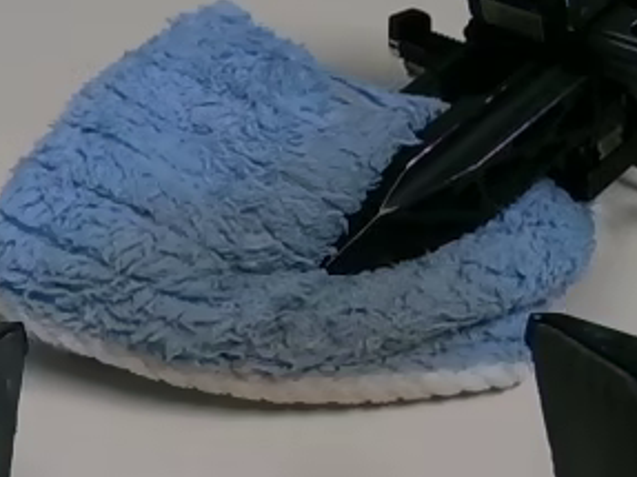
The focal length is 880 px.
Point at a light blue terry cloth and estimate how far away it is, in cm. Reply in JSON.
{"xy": [163, 231], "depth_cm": 20.3}
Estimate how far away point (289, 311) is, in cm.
20.5
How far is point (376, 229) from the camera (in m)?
0.206
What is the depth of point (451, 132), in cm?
21.3
